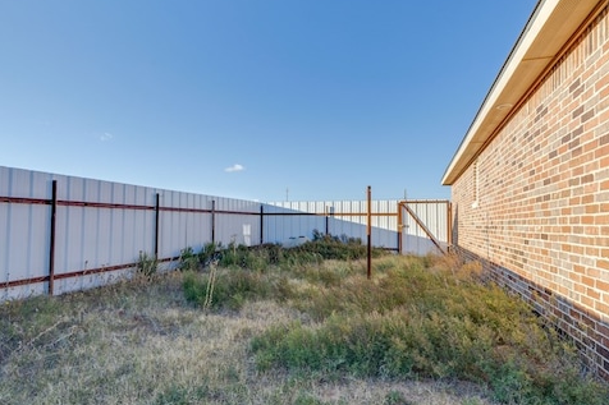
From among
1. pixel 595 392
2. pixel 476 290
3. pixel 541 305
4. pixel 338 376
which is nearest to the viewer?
pixel 595 392

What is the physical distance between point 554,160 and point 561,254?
2.90 ft

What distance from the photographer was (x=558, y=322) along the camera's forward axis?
2.96 m

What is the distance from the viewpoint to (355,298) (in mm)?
4424

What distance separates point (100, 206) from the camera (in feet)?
19.9

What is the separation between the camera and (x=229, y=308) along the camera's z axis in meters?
4.77

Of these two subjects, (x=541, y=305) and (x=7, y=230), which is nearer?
(x=541, y=305)

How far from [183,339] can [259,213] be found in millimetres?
9533

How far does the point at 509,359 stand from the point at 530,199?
2048mm

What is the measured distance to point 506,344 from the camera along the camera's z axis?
292 centimetres

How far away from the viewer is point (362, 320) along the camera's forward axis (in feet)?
11.5

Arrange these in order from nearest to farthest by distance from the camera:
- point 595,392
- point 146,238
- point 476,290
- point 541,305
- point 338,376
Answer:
1. point 595,392
2. point 338,376
3. point 541,305
4. point 476,290
5. point 146,238

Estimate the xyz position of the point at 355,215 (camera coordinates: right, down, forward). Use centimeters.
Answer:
(188, 50, 1255)

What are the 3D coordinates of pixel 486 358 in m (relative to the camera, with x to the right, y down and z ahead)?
(1.43, 1.23, 2.61)

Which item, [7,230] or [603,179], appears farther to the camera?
[7,230]

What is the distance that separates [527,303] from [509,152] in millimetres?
2191

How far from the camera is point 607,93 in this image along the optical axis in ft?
7.61

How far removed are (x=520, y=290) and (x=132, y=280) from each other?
612 centimetres

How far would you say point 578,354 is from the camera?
2585mm

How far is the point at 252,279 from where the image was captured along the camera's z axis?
589cm

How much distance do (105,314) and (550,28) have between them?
5.57m

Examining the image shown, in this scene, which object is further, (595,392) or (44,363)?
(44,363)

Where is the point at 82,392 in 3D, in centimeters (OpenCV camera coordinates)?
(-161, 139, 235)
